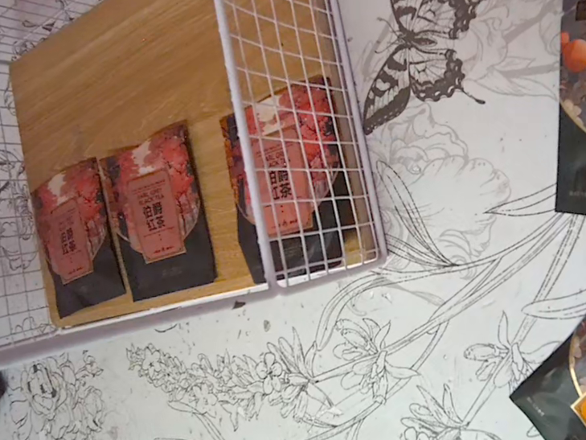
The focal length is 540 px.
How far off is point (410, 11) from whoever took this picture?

Roughly 0.255 m.

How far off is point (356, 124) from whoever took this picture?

Roughly 0.277 m.

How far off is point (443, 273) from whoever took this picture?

Roughly 0.255 m.

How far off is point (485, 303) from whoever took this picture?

Roughly 0.242 m.

